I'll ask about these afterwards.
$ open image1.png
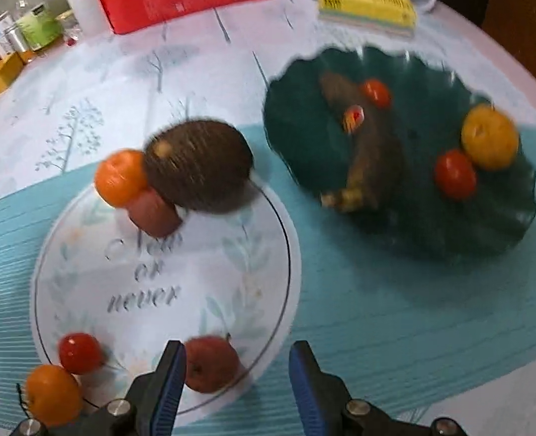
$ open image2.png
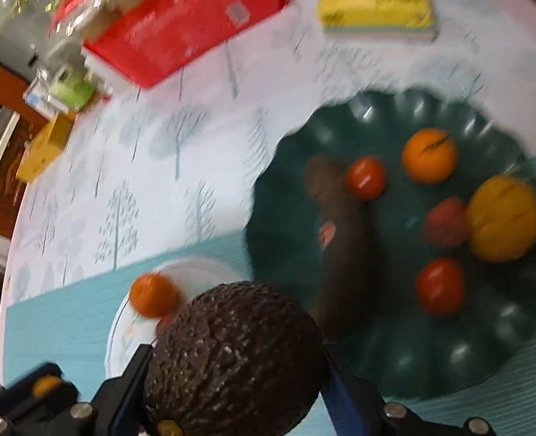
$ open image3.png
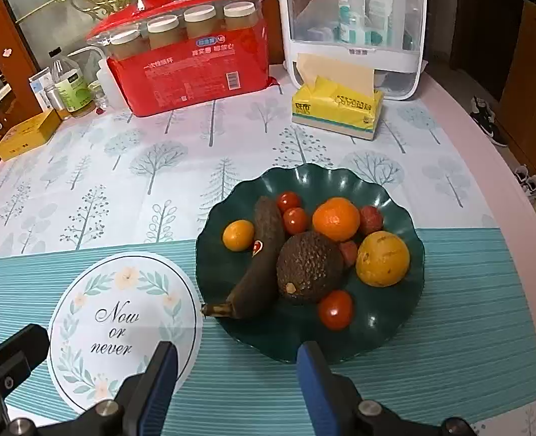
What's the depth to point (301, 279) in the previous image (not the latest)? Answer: 22.0 cm
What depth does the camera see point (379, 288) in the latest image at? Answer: 28.3 cm
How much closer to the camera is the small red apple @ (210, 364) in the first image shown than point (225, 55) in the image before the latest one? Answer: 28.3 cm
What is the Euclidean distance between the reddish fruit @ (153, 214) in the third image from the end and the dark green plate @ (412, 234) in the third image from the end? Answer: 15.9 cm
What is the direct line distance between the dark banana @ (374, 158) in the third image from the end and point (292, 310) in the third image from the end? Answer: 10.3 cm
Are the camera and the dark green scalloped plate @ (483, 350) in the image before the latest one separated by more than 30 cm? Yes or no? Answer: No
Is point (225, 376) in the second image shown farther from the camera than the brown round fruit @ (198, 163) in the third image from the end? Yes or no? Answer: No
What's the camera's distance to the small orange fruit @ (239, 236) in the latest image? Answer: 31.6 cm
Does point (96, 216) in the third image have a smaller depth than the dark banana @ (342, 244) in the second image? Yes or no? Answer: No
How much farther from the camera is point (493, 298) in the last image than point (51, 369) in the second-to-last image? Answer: 14.0 cm
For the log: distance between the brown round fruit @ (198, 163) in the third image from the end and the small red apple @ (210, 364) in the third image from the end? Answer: 10.2 cm
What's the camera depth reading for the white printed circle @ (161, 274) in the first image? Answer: 18.3 cm
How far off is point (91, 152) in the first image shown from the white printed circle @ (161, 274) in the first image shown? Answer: 15.6 cm
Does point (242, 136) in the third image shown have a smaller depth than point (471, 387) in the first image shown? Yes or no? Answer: No
